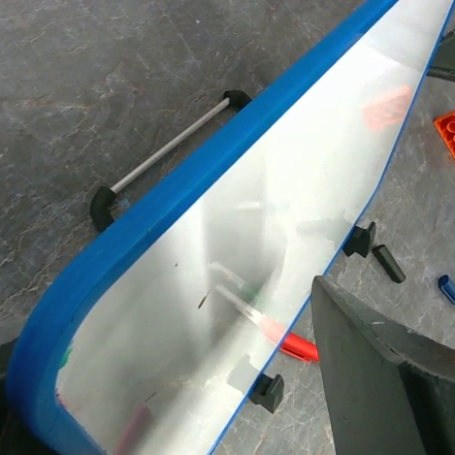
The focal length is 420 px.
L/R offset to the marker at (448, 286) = 22.6 cm to the right
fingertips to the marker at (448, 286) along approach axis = 14.7 cm
